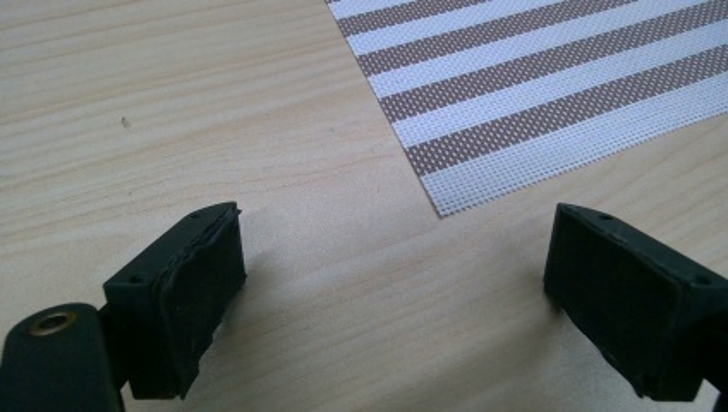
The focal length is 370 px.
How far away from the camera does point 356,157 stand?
12.0cm

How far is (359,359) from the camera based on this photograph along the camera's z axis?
93mm

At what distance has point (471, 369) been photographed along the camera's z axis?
0.302ft

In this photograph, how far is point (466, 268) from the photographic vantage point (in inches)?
4.08

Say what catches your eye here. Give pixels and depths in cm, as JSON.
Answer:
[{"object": "placemat", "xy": [550, 95], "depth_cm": 13.2}]

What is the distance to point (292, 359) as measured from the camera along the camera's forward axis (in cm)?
9.3

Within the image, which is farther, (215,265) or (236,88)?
(236,88)

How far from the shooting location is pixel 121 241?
0.353 feet

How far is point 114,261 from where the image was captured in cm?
10.5

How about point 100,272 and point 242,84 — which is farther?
point 242,84

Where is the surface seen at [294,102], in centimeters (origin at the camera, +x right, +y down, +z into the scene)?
(-2.4, -3.7, 13.1)

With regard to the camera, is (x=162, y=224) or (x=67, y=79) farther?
(x=67, y=79)

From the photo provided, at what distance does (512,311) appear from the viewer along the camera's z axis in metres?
0.098

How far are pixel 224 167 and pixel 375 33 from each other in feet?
0.261

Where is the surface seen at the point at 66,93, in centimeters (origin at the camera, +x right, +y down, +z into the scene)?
(-10.7, -4.1, 13.3)

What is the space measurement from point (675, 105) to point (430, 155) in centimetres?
9.1

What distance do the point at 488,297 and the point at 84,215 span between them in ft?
0.393

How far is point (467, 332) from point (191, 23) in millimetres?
154
